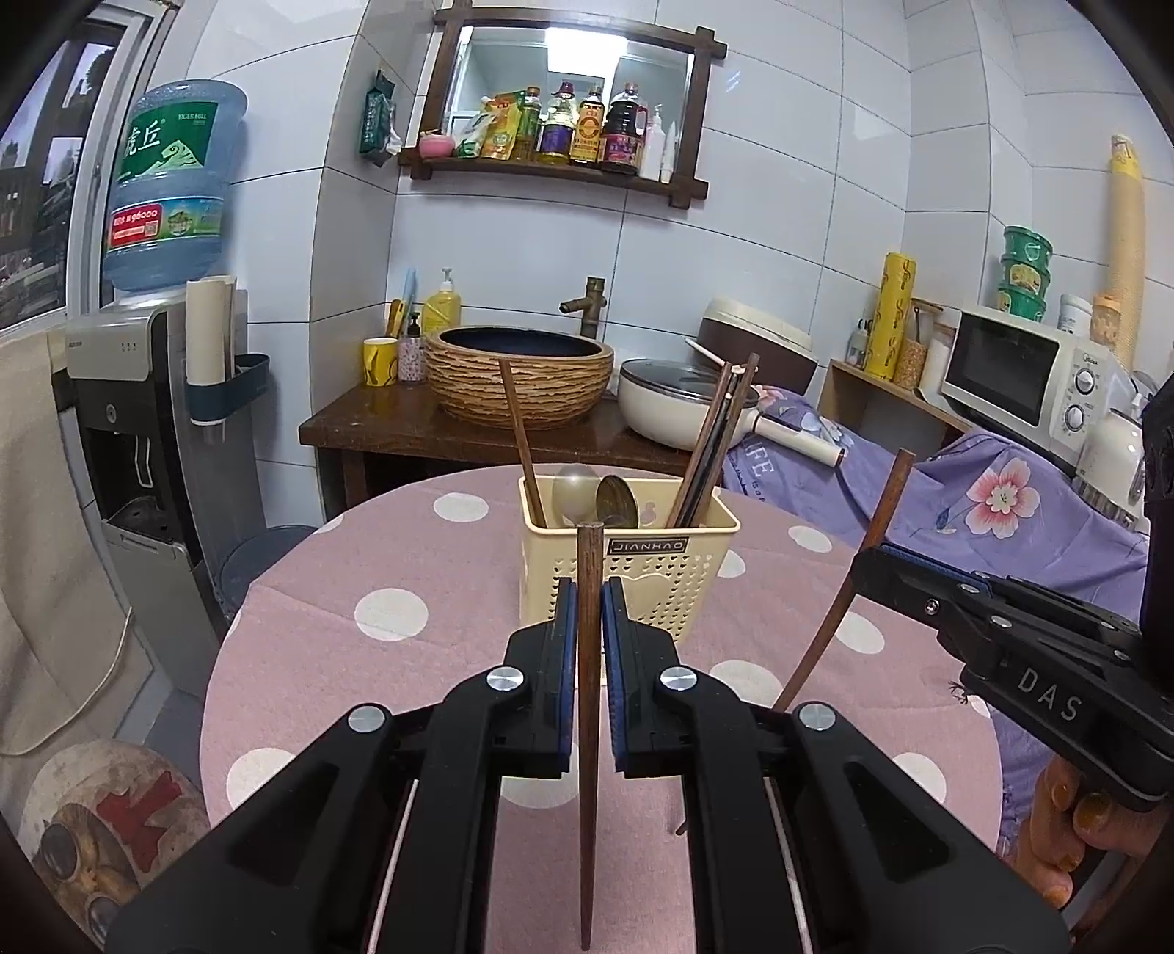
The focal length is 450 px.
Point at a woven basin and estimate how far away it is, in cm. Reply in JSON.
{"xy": [560, 372], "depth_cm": 75.5}
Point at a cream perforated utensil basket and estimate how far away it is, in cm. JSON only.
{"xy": [666, 568], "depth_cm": 28.9}
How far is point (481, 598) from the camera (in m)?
0.41
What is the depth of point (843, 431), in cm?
81.2
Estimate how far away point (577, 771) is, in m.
0.26
